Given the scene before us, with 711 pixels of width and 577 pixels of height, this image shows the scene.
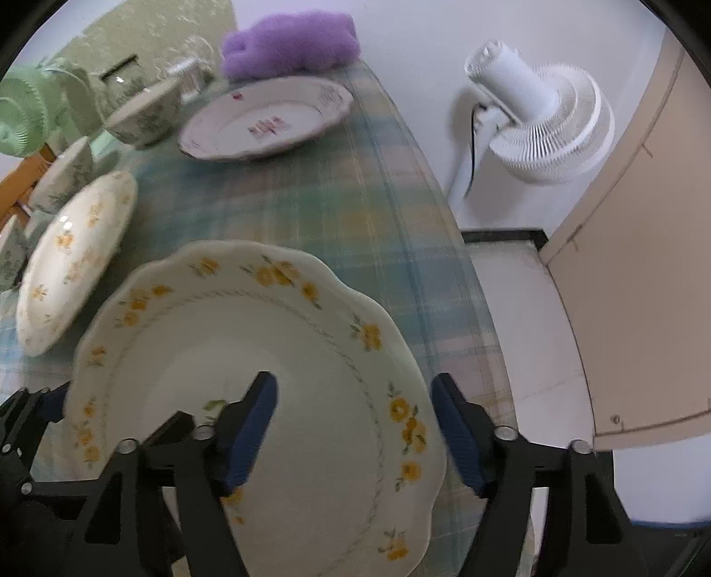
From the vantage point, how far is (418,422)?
10.2 centimetres

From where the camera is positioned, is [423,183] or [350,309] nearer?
[350,309]

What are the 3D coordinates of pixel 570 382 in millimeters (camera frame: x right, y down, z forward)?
(841, 348, 803)

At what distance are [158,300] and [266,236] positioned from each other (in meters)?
0.085

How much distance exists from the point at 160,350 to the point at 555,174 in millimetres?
544

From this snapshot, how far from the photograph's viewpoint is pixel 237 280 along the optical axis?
142 millimetres

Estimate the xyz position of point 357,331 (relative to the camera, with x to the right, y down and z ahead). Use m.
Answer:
(0.001, 0.019, 0.126)

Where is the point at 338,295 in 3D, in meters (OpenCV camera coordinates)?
(-0.007, 0.003, 0.126)

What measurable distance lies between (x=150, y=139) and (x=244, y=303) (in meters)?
0.315

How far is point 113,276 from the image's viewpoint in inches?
6.85

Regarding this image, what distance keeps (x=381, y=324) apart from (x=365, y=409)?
0.046m

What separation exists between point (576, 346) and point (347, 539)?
47.19 inches

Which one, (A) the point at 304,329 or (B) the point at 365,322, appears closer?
(B) the point at 365,322

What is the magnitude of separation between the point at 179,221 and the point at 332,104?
18.3cm

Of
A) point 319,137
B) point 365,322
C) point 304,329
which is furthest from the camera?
point 319,137

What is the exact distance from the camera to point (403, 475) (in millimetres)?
101

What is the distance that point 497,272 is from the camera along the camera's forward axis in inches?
40.21

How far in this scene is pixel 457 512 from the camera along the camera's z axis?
4.11 inches

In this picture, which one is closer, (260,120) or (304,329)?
(304,329)

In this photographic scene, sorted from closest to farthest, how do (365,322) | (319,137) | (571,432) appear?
(365,322) < (319,137) < (571,432)

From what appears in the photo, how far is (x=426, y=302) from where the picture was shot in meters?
0.161

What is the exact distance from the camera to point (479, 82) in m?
0.332

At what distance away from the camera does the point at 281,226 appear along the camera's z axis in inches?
7.43
